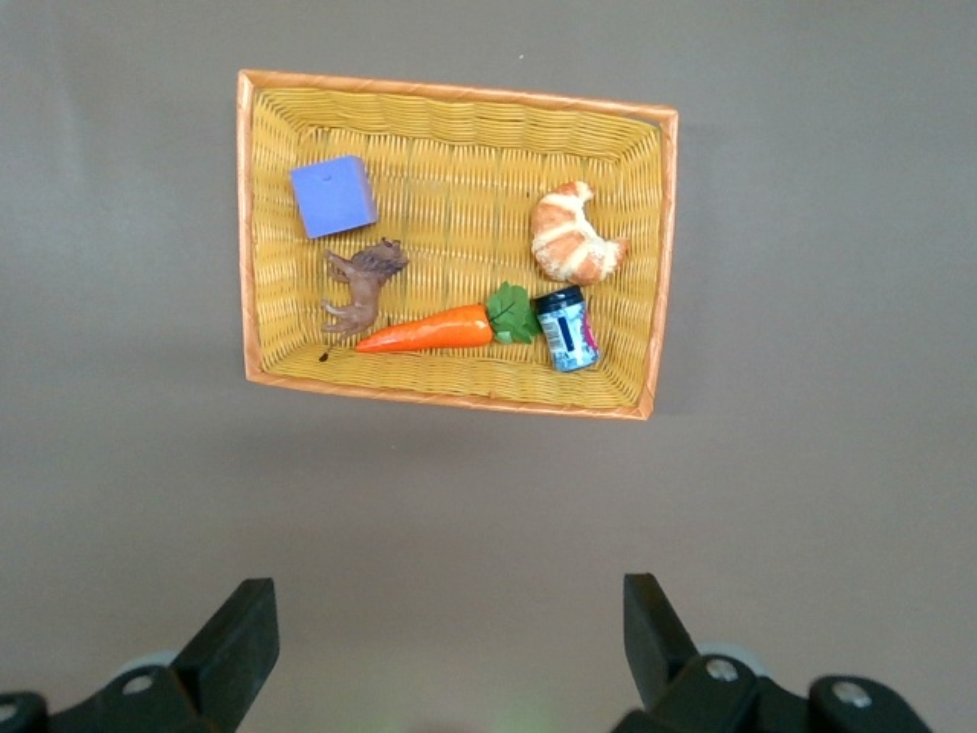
Prompt: Can I get the width of the yellow basket near 655,243, in cm?
Response: roughly 39.8 centimeters

